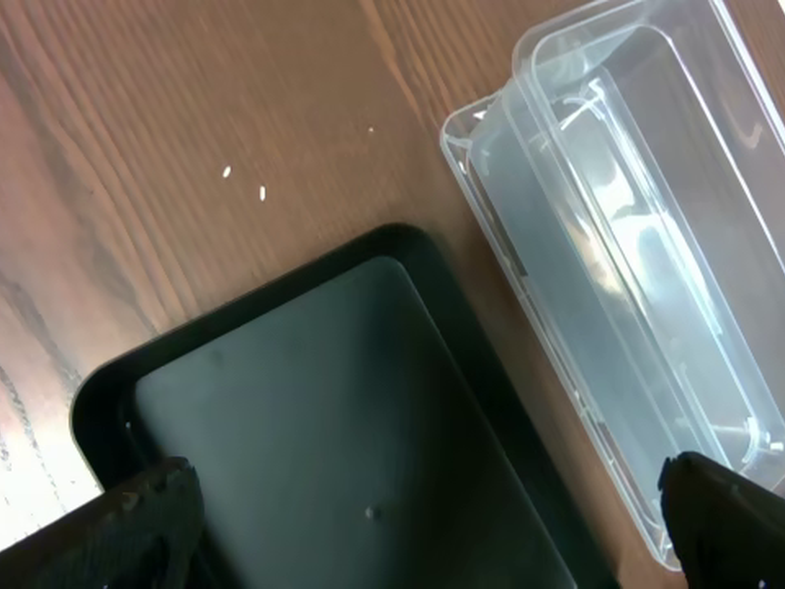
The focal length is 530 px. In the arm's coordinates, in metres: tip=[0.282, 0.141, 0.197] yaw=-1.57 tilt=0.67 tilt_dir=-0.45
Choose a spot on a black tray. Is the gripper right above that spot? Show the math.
Black tray: at (327, 393)
Spot straight below the gripper: (300, 405)
Offset right in the image ≈ 0.015 m
Offset up in the image ≈ 0.006 m
Image right, in the arm's axes = (cos(yaw), sin(yaw)) = (cos(-1.57), sin(-1.57)) = (0.001, -1.000)
Image up, in the arm's axes = (-sin(yaw), cos(yaw)) = (1.000, 0.001)
Move = offset right * image right + offset up * image up = 0.015 * (0.001, -1.000) + 0.006 * (1.000, 0.001) = (0.006, -0.015) m
New position = tip + move = (0.282, 0.141) + (0.006, -0.015) = (0.288, 0.126) m
Length of the move = sqrt(0.006^2 + (-0.015)^2) = 0.016 m
Lined up (within 0.02 m)? 0.016 < 0.02, so yes
